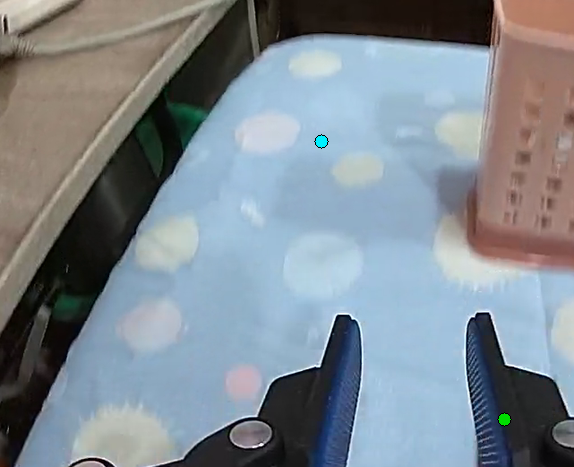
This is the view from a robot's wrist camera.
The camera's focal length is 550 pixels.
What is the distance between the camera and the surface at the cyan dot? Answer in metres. 0.399 m.
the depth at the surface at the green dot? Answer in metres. 0.080 m.
